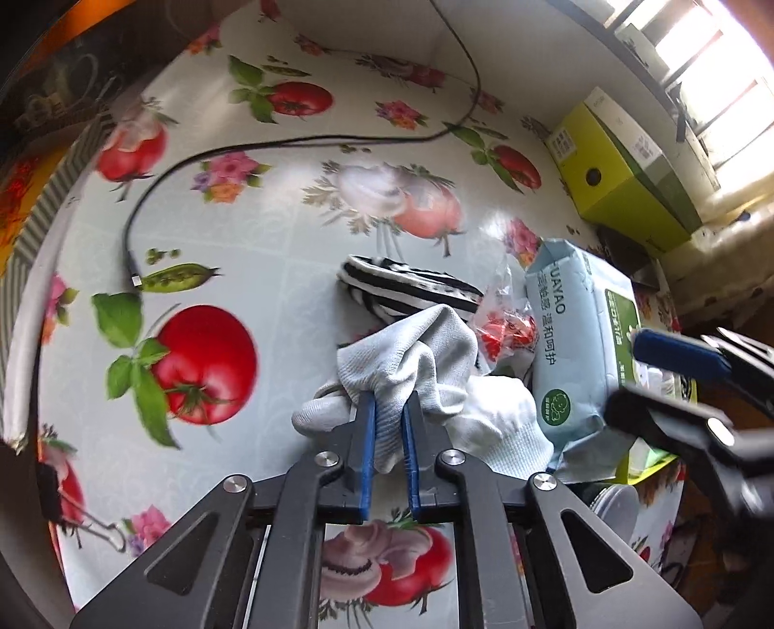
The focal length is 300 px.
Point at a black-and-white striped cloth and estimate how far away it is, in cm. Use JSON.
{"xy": [393, 291], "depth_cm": 15.0}
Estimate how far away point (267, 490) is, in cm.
6.9
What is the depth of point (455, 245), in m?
0.211
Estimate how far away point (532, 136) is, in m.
0.326
